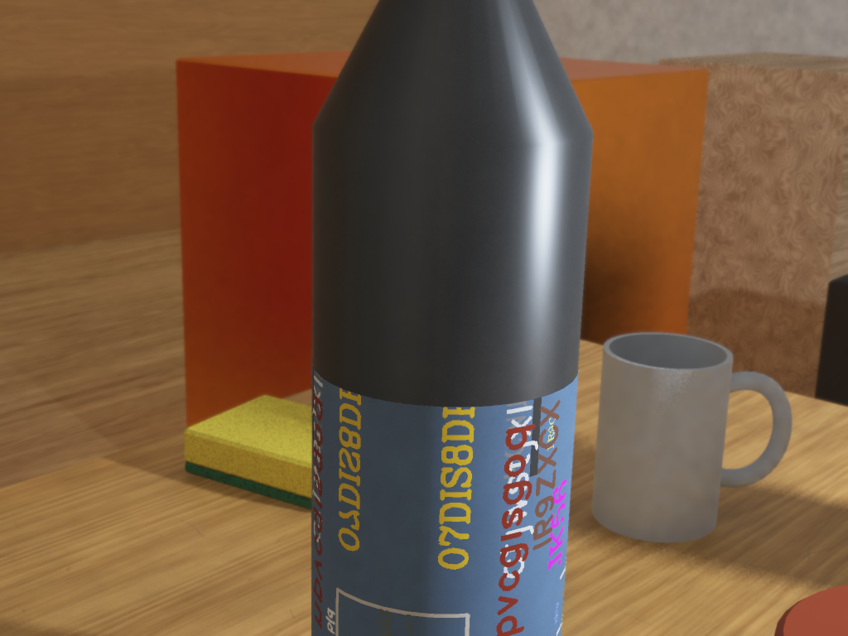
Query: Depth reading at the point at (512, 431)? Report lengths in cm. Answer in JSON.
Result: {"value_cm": 36.7}
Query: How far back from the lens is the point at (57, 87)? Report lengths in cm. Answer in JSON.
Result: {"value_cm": 384.5}
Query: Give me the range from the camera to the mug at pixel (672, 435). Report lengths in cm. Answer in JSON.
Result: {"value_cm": 60.7}
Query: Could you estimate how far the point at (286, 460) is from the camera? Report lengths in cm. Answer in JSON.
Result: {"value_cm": 65.0}
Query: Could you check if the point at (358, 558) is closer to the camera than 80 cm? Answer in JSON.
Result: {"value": true}
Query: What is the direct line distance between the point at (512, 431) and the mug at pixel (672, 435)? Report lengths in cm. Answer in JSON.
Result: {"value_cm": 26.1}
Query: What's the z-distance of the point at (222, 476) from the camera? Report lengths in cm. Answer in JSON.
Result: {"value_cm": 67.8}
